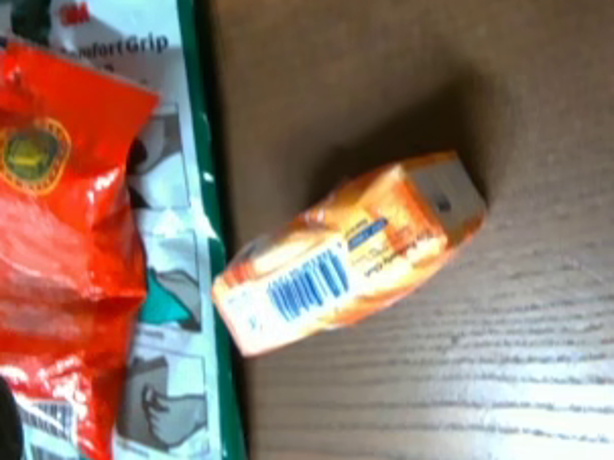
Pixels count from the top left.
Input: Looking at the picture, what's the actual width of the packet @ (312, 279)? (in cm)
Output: 3.3cm
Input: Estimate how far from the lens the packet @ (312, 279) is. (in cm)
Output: 17.9cm
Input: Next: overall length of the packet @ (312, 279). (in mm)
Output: 82mm
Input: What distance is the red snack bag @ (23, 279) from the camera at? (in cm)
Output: 23.7cm
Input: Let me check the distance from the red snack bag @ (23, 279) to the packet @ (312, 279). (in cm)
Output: 12.1cm
